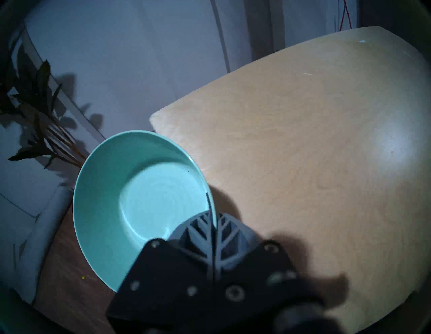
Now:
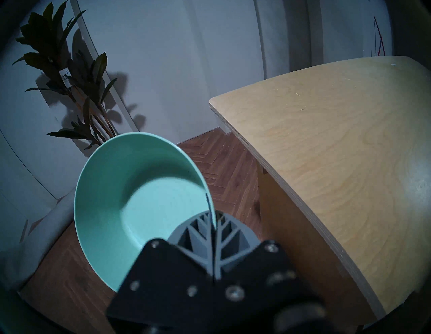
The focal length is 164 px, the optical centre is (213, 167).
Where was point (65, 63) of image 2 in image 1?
[11, 82]
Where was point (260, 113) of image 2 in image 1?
[201, 140]
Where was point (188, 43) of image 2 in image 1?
[135, 28]
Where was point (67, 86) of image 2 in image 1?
[16, 105]
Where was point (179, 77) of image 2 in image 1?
[131, 66]
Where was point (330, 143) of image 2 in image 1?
[275, 189]
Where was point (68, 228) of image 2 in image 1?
[52, 246]
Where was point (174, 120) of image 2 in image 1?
[133, 113]
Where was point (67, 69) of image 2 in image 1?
[13, 88]
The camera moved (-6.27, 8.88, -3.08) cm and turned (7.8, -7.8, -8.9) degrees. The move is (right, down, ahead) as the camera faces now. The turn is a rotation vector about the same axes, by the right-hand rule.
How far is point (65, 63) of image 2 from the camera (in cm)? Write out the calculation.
Match in image 1: (11, 82)
Lens distortion: too large to triangulate
Depth by eye: about 84.7 cm
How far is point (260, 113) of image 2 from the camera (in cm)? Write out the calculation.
Match in image 1: (201, 140)
Lens distortion: small
Corrected for the turn = (201, 140) rotated by (-7.8, 7.8, 8.9) degrees = (226, 163)
Parallax in y = 163 - 113 = 50 px
Pixels from centre = 163 - 167 = -4 px
Depth = (focal length * move down - pixels from centre * move ahead) / parallax = (164 * 8.88 - (-4) * (-3.08)) / 50 = (1456.32 - 12.32) / 50 = 1444 / 50 = 28.9 cm
